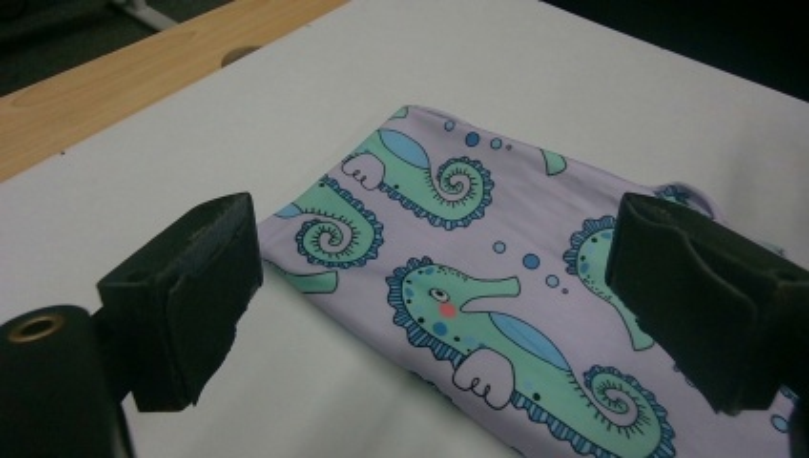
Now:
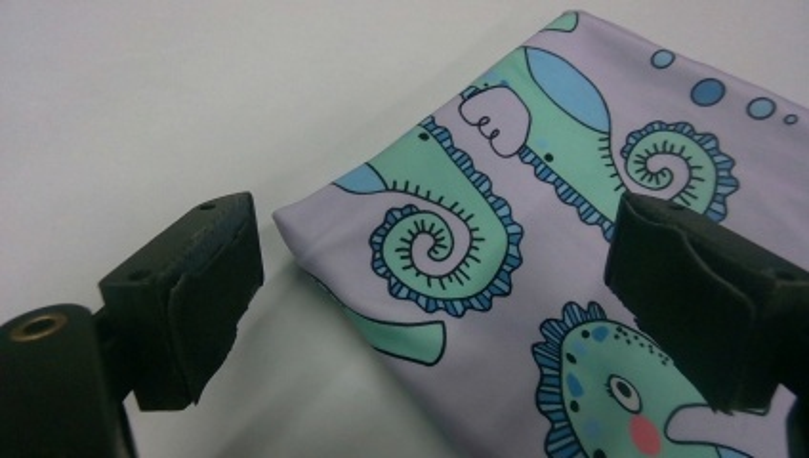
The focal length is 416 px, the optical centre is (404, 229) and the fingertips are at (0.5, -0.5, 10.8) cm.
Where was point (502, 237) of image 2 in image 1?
[371, 230]
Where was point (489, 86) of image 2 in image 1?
[358, 154]
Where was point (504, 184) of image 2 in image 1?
[371, 203]
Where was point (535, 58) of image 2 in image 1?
[385, 135]
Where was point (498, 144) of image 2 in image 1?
[366, 183]
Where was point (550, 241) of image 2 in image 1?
[399, 229]
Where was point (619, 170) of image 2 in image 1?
[435, 187]
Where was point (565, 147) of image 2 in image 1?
[405, 180]
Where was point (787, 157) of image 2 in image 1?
[512, 166]
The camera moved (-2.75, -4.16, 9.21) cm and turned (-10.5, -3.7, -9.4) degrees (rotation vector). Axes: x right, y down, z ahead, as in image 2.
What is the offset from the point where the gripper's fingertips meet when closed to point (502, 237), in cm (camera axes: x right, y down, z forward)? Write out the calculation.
In image 1: (371, 230)
Lens distortion: small
Corrected for the turn = (371, 230) rotated by (10.5, 3.7, 9.4) degrees = (404, 150)
Disparity in x = 404 - 502 = -98 px
Pixels from centre = 404 - 404 = 0 px
Depth = (focal length · move right - pixels from centre · move ahead) / disparity = (416 · (-2.75) - 0 · 9.21) / (-98) = (-1144 - 0) / (-98) = -1144 / (-98) = 11.7 cm
Right of the camera = (x - centre x) · depth / focal length = (502 - 404) · 11.7 / 416 = 2.8 cm
Down from the camera = (y - centre y) · depth / focal length = (237 - 229) · 11.7 / 416 = 0.2 cm
From the fingertips = (right, down, depth) - fingertips = (2.8, 0.2, 11.7) - (0.5, -0.5, 10.8) = (2.3, 0.7, 0.9) cm
Between the fingers? maybe
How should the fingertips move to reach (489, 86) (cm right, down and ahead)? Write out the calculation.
In image 1: (358, 154)
Lens distortion: small
Corrected for the turn = (358, 154) rotated by (10.5, 3.7, 9.4) degrees = (403, 68)
Disparity in x = 403 - 489 = -86 px
Pixels from centre = 403 - 404 = -1 px
Depth = (focal length · move right - pixels from centre · move ahead) / disparity = (416 · (-2.75) - (-1) · 9.21) / (-86) = (-1144 - (-9.21)) / (-86) = -1134.79 / (-86) = 13.2 cm
Right of the camera = (x - centre x) · depth / focal length = (489 - 404) · 13.2 / 416 = 2.7 cm
Down from the camera = (y - centre y) · depth / focal length = (86 - 229) · 13.2 / 416 = -4.5 cm
From the fingertips = (right, down, depth) - fingertips = (2.7, -4.5, 13.2) - (0.5, -0.5, 10.8) = (2.2, -4.0, 2.4) cm
Between the fingers? no
